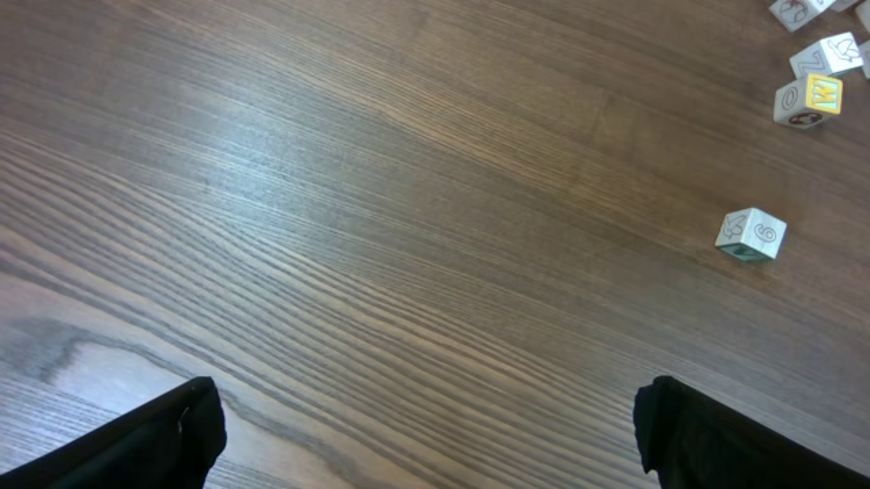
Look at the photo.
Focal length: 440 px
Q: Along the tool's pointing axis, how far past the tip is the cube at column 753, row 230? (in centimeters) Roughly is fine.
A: 23 cm
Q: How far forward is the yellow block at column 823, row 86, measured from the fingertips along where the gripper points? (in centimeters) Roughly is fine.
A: 30 cm
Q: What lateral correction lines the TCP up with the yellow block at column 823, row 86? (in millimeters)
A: right 309 mm
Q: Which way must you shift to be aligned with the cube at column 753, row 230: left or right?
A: right
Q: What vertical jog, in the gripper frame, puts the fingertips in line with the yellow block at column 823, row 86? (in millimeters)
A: up 33 mm
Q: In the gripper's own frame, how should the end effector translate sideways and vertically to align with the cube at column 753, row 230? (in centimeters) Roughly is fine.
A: right 24 cm / down 6 cm
